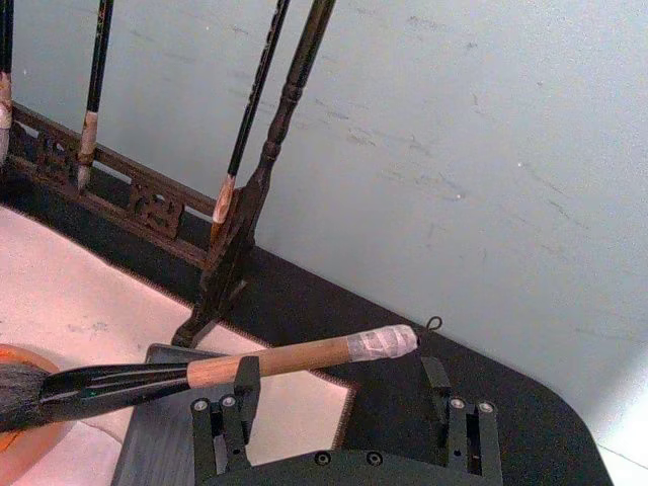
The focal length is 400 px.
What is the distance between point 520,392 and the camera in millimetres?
416

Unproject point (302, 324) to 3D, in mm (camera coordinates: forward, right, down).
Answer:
(388, -19, 79)

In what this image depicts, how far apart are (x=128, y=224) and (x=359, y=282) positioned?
261mm

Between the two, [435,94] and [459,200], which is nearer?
[435,94]

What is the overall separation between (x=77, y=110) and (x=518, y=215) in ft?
1.76

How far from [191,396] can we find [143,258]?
0.666 ft

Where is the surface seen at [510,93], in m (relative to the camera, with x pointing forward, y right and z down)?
(0.365, 0.174, -0.138)

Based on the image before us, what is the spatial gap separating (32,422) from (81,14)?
46.2 cm

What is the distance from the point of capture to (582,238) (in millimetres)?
392

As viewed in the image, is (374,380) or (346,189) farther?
(346,189)

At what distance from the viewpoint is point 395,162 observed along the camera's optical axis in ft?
1.37

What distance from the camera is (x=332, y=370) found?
0.35m

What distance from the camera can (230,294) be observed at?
35.0 centimetres

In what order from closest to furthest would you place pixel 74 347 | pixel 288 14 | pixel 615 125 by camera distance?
pixel 74 347 → pixel 615 125 → pixel 288 14

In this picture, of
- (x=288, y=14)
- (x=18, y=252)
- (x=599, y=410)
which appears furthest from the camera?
(x=599, y=410)

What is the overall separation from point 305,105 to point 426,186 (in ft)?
0.50

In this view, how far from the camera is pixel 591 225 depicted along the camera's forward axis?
0.39 m

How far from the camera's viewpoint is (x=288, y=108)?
0.26 meters

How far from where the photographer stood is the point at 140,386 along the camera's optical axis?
7.66 inches

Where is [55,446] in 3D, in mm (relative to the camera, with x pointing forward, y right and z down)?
(213, -144, 109)

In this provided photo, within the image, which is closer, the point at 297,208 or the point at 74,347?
the point at 74,347

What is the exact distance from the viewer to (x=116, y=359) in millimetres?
277

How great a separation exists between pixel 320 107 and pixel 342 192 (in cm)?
9.3
